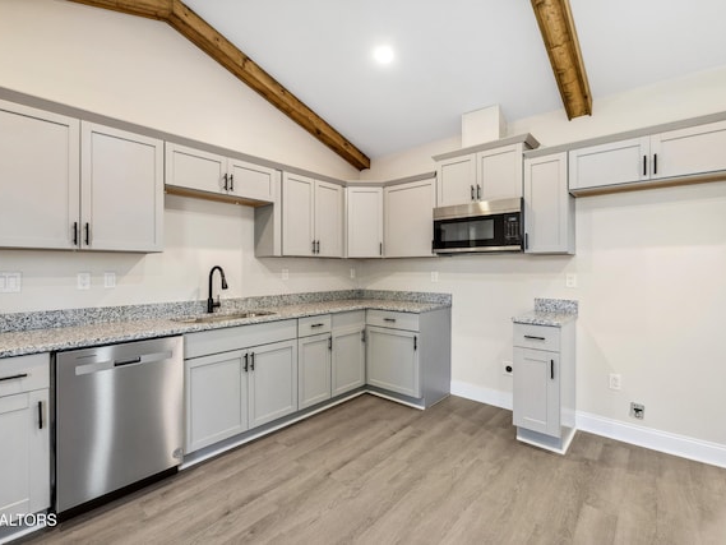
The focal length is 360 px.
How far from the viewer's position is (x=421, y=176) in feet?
12.1

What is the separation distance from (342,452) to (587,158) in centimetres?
280

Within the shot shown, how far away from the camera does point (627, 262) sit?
9.42ft

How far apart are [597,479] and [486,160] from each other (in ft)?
8.07

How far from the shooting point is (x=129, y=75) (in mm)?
2644

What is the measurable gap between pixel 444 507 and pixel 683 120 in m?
2.79

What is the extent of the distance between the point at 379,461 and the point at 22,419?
2034 millimetres

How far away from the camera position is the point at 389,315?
141 inches

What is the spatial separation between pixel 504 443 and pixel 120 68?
13.1ft

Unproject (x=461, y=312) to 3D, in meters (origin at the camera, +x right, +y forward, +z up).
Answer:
(1.01, 3.80, -0.41)

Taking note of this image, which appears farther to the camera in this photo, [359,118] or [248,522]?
[359,118]

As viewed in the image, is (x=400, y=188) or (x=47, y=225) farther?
(x=400, y=188)

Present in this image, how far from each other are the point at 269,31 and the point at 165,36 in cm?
83

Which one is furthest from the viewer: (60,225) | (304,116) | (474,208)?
(304,116)

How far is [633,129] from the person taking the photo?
2.60 meters

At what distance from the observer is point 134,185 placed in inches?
93.2

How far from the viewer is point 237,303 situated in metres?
3.31

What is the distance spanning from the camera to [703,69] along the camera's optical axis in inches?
102

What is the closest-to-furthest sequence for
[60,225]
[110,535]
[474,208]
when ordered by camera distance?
[110,535], [60,225], [474,208]

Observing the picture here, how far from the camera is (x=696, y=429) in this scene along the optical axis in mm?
2628

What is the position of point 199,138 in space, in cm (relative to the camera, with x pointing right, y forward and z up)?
(-139, 304, 114)

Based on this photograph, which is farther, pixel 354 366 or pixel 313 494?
pixel 354 366

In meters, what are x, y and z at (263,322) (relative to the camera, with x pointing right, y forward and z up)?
(-0.77, 2.77, -0.38)
